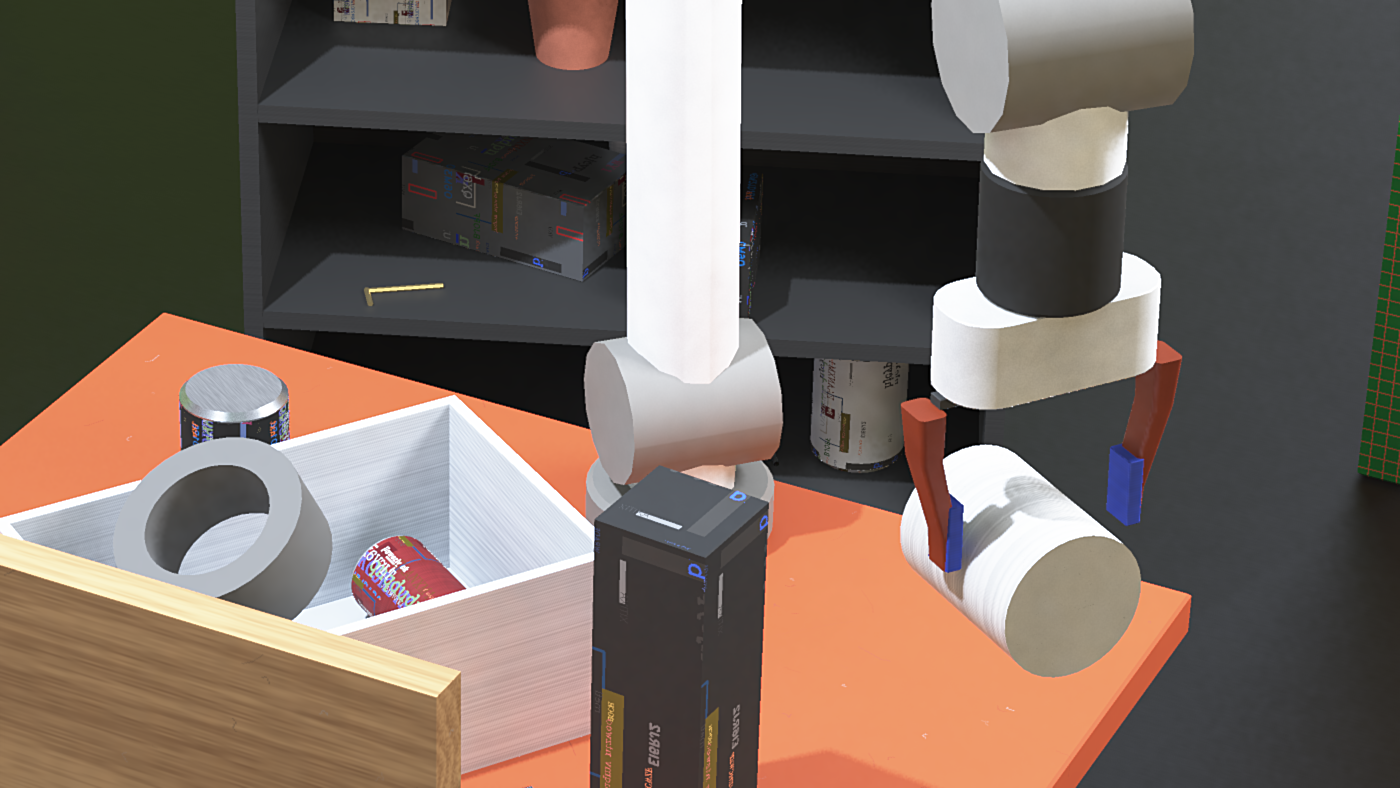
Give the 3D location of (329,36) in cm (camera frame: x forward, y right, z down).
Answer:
(355.9, -29.2, -28.2)

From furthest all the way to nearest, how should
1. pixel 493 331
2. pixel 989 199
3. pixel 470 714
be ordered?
pixel 493 331 > pixel 470 714 > pixel 989 199

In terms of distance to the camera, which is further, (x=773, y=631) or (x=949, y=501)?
(x=773, y=631)

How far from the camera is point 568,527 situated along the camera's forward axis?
2611 millimetres

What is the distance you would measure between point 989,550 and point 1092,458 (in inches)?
73.68

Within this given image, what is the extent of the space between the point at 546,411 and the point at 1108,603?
5.082 ft

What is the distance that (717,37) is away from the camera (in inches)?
104.10

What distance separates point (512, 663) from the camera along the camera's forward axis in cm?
257.2

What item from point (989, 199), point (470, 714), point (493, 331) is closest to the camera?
point (989, 199)

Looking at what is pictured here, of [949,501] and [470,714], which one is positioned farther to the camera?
[470,714]

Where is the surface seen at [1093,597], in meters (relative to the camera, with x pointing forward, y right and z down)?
(2.262, 0.197, 0.102)

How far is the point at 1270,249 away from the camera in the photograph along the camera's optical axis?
4.472 m

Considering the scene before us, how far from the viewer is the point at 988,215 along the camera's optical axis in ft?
7.199

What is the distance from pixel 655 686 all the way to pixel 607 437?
0.349 metres

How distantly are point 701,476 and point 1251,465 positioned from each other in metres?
1.432

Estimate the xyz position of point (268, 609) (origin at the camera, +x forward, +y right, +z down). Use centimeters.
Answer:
(252.9, -24.2, 12.1)

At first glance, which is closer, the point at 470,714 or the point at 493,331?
the point at 470,714

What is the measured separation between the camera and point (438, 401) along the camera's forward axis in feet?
8.911

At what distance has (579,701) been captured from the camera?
261.3 cm

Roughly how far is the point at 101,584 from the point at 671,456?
969 millimetres

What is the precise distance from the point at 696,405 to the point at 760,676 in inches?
11.09

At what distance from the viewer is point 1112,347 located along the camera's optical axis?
2231 millimetres

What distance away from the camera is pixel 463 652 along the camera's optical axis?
8.362 ft
